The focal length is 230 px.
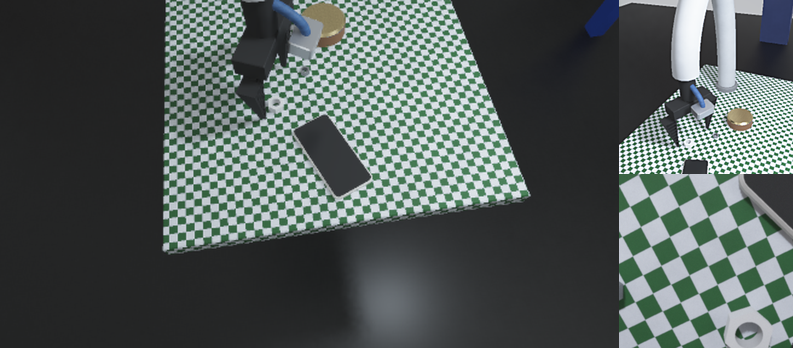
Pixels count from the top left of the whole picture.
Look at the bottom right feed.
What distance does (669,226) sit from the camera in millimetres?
144

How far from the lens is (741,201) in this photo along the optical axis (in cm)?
14.3

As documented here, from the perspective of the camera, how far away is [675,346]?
148 mm

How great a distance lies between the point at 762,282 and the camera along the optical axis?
14.5 cm

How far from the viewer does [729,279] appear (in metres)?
0.145

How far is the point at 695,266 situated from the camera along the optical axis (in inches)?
5.72

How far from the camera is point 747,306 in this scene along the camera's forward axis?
0.478 ft

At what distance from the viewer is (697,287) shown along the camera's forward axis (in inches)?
5.74
